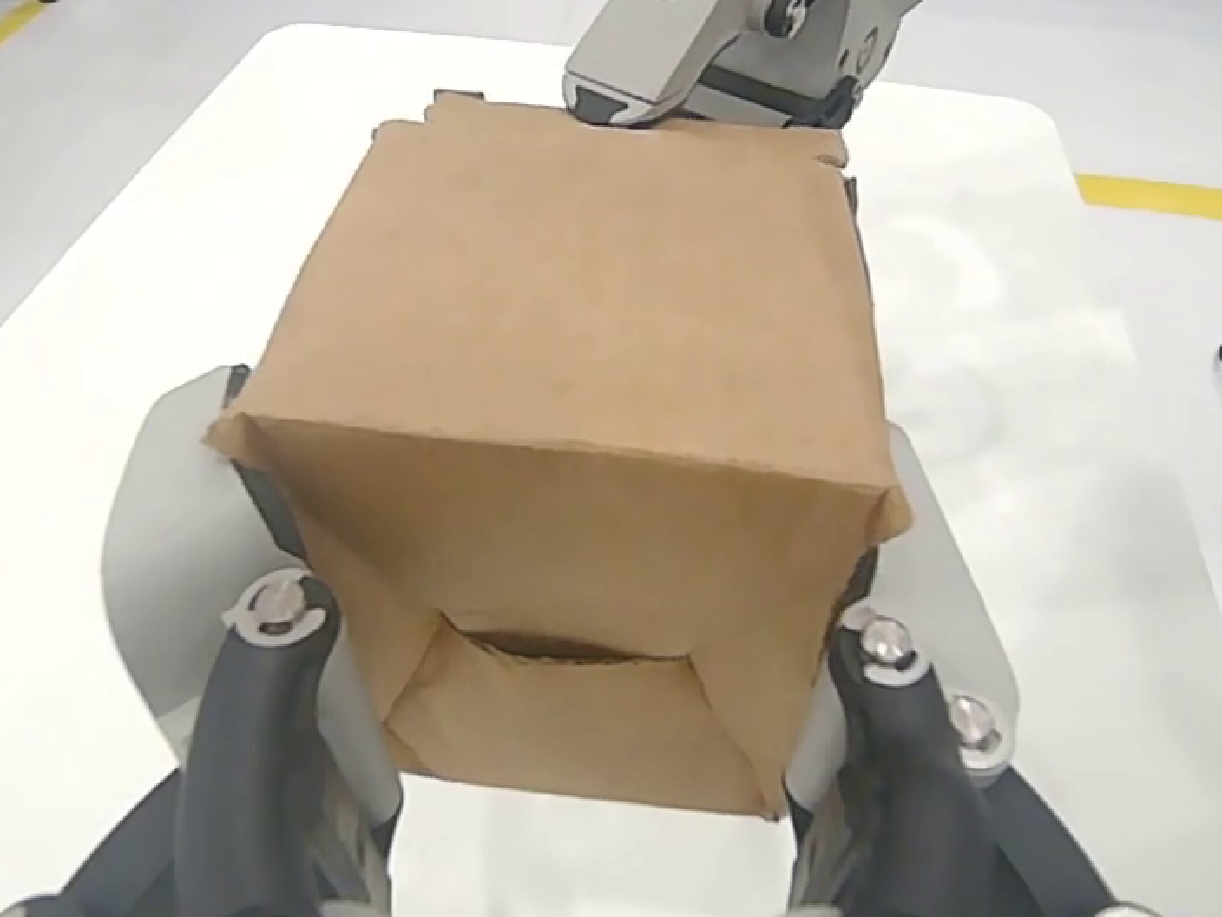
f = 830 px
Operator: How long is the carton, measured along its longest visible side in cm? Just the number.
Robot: 11.4
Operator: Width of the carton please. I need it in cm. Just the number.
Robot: 8.0
